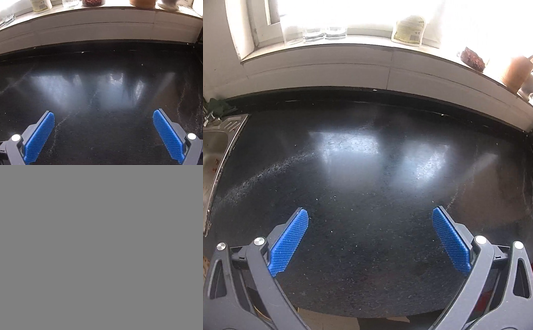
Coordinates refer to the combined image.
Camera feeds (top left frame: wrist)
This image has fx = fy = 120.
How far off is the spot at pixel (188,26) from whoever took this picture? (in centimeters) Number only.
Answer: 35.2
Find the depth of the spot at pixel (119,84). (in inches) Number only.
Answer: 14.8
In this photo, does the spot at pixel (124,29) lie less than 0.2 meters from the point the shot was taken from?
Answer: no
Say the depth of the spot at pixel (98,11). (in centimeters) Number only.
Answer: 34.5
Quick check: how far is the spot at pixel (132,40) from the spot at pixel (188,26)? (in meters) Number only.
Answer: 0.241
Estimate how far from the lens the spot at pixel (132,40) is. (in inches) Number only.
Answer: 17.0
